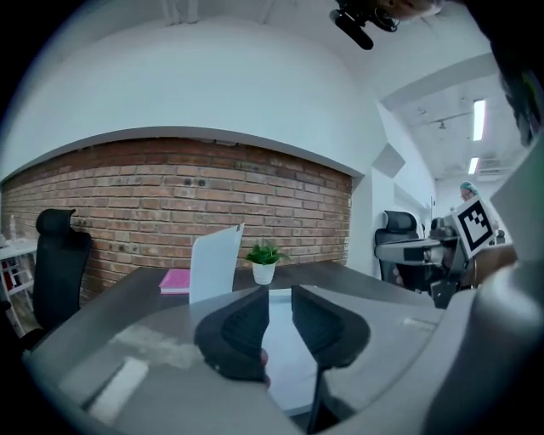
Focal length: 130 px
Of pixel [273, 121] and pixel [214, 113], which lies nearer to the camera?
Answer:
pixel [214, 113]
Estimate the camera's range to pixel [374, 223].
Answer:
approx. 0.78 m
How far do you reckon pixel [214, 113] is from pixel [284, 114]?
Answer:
approx. 0.35 m
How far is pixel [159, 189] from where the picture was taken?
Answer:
approx. 0.50 m
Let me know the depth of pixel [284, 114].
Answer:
approx. 0.57 m
